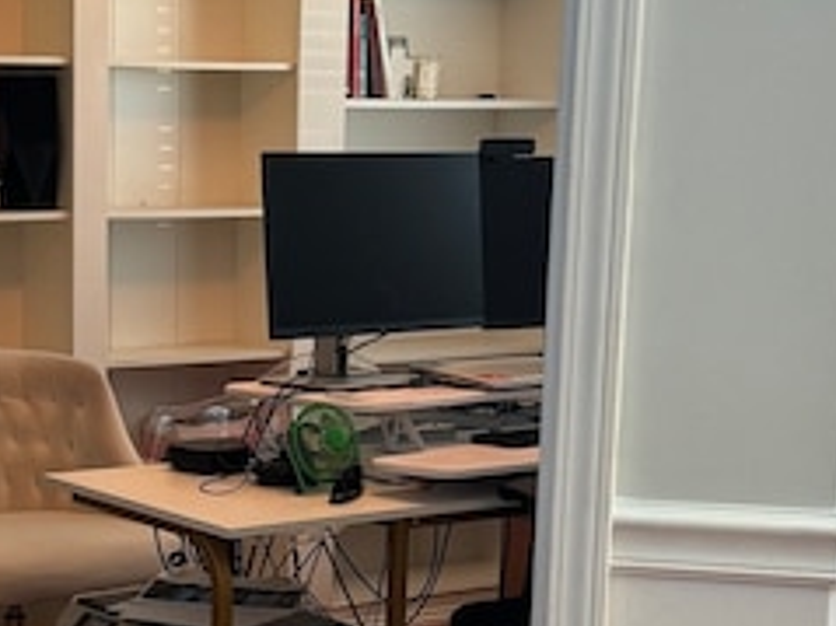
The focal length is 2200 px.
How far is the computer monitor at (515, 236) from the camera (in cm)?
457.4
